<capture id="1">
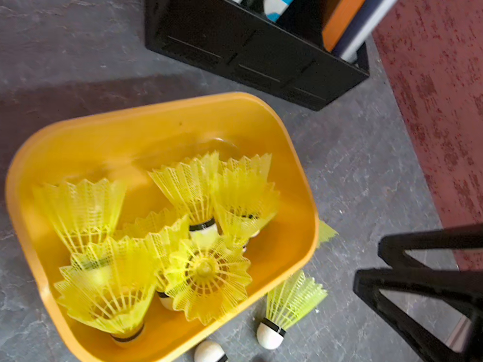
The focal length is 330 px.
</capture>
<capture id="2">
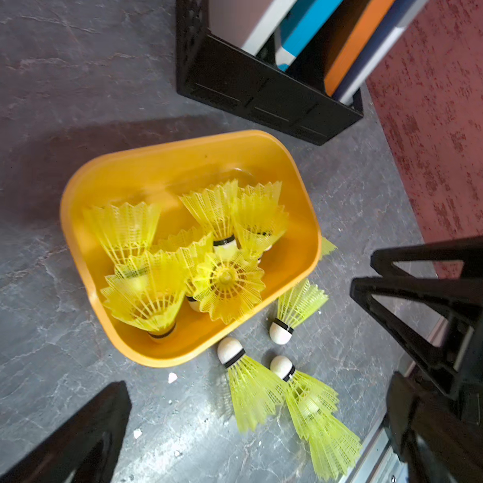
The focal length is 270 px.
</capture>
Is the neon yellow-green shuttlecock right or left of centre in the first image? left
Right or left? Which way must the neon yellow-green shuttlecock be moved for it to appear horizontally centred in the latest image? right
